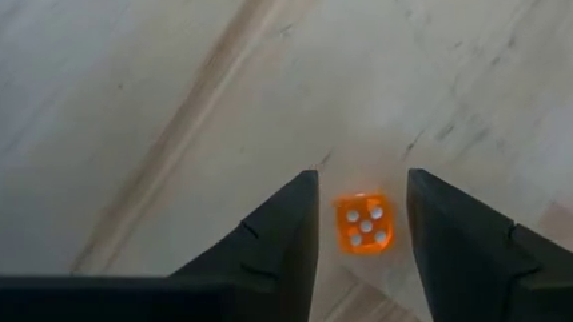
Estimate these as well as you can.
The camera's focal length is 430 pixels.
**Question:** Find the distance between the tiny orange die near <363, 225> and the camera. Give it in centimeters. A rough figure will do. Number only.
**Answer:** 11

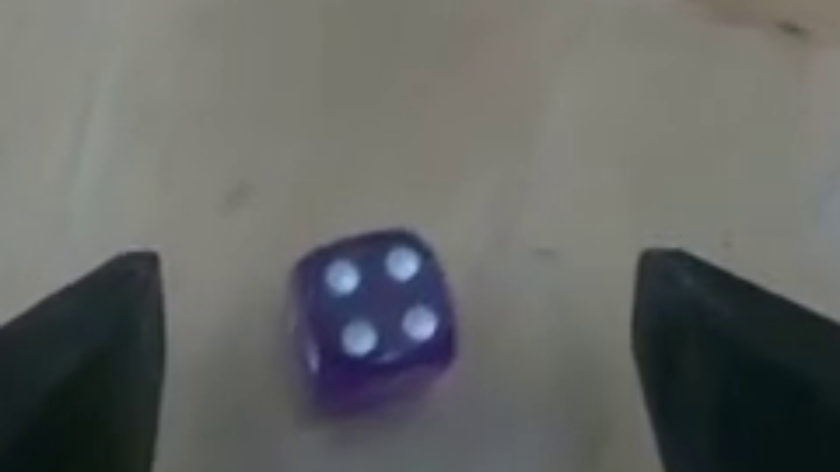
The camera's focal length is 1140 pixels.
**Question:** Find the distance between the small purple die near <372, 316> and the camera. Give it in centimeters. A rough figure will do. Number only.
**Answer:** 11

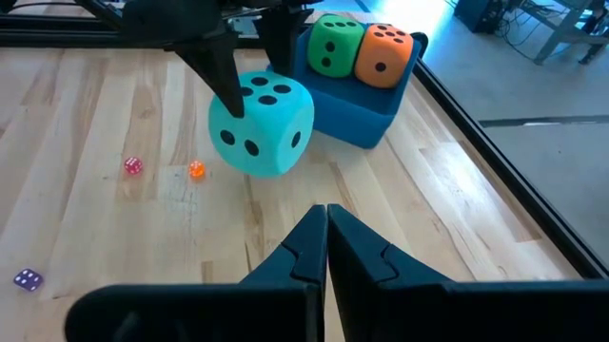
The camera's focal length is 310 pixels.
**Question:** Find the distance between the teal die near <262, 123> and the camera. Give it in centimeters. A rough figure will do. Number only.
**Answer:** 27

